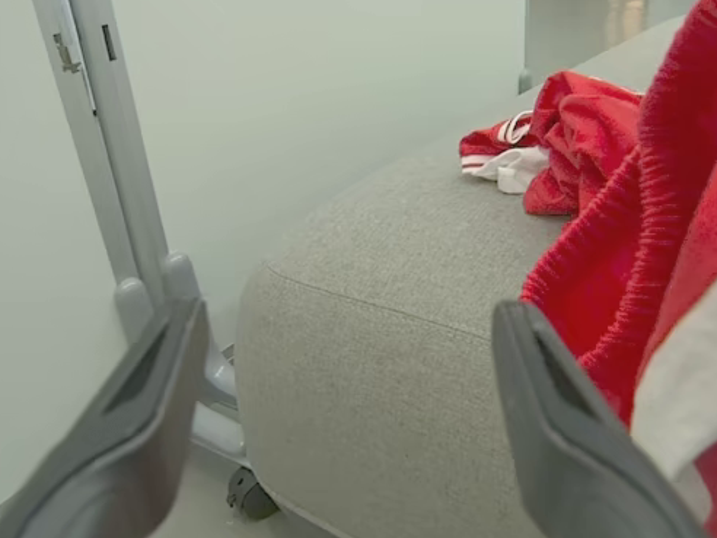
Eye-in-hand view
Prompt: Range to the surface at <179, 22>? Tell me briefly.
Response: Somewhere near 76.0 centimetres.

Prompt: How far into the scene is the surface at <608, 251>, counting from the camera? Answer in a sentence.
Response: The depth is 20.3 centimetres.

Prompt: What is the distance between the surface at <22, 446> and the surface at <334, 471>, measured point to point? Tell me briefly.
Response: Around 36.1 centimetres, point to point.

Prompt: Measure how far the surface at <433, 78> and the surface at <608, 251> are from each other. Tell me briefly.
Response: Close to 101.6 centimetres.

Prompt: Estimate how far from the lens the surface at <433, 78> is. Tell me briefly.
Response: Close to 117.1 centimetres.

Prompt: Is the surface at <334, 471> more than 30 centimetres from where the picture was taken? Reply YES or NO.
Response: YES

